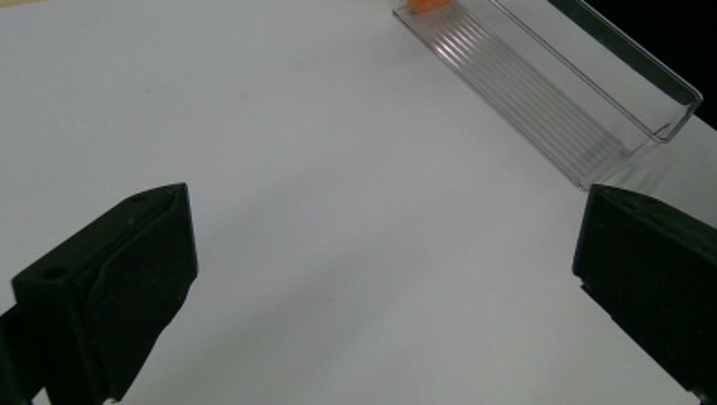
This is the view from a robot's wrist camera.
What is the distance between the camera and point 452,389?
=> It's 22.5 cm away.
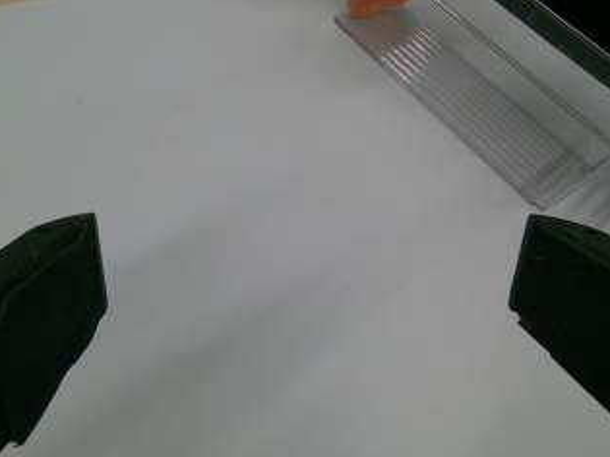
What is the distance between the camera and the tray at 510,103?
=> It's 40.3 cm away.
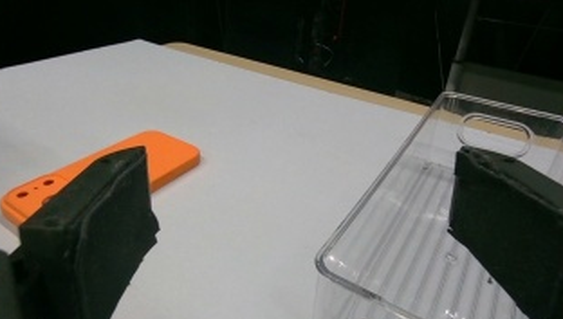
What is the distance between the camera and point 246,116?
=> It's 45.7 cm away.
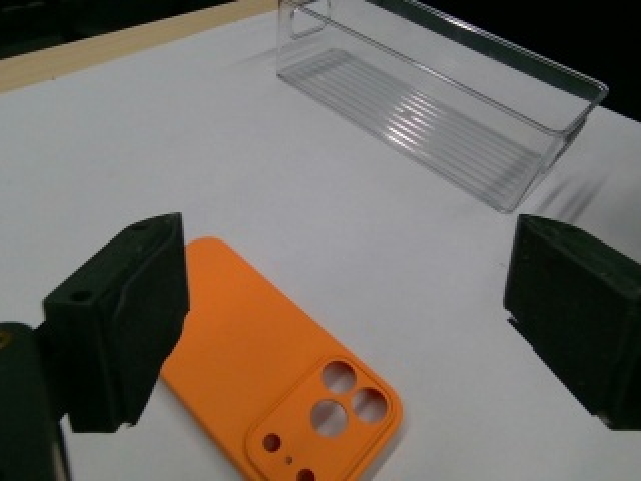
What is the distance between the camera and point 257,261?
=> It's 27.0 cm away.
